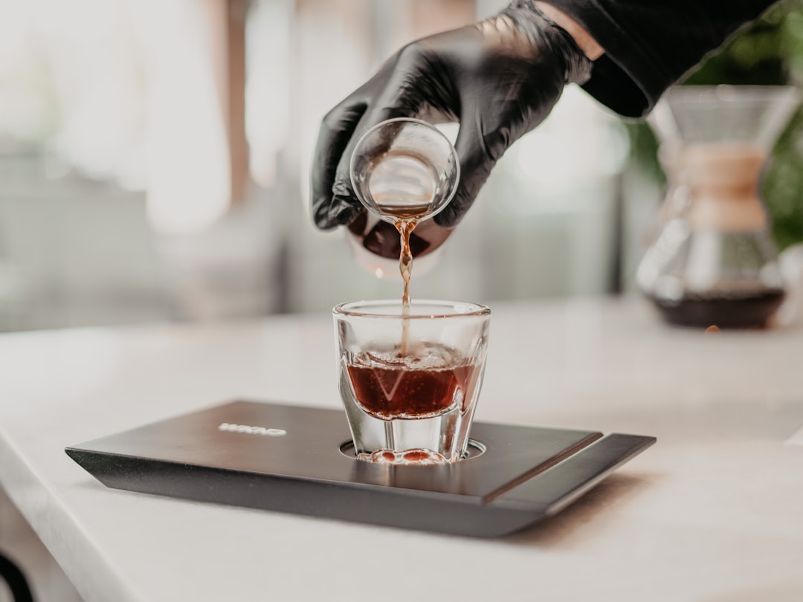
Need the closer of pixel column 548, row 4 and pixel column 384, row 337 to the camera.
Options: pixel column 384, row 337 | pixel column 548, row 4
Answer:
pixel column 384, row 337
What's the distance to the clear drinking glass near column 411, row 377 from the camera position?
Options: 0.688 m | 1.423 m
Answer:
0.688 m
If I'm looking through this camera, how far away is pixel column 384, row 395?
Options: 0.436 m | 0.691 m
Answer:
0.691 m
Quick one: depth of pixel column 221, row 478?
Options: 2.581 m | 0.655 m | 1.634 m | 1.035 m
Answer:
0.655 m
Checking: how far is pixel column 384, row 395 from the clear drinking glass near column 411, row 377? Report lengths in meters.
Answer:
0.016 m.
